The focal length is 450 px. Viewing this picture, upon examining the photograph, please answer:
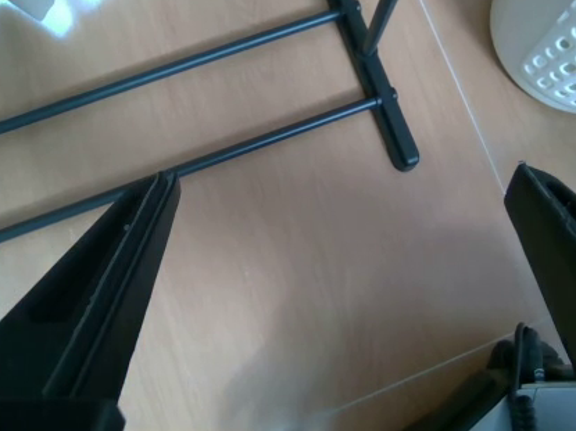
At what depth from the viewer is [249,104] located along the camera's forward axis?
750mm

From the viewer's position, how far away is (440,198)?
2.434 feet

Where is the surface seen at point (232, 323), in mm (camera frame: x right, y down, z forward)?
(-85, 168, 715)

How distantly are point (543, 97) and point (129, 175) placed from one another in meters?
0.69

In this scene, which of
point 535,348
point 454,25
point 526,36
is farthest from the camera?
point 454,25

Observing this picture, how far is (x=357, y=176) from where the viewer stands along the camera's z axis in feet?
2.44

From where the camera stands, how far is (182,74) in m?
0.75

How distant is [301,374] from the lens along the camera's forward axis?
70.9cm

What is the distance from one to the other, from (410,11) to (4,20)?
679mm

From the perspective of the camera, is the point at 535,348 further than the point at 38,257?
No

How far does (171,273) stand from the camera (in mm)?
720

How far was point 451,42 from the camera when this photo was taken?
76.9cm

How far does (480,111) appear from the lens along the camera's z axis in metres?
0.76

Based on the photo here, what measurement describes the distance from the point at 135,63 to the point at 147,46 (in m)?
0.04

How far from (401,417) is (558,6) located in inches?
24.71

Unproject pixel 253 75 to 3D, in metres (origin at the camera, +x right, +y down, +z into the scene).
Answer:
(-0.057, -0.234, 0.756)

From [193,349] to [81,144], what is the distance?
0.37m

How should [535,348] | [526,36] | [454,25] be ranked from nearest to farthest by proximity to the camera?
1. [535,348]
2. [526,36]
3. [454,25]

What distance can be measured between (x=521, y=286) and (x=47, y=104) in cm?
82.3

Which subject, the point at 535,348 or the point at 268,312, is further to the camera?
the point at 268,312

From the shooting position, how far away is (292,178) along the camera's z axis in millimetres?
741

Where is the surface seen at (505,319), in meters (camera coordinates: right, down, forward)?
(0.354, 0.169, 0.724)
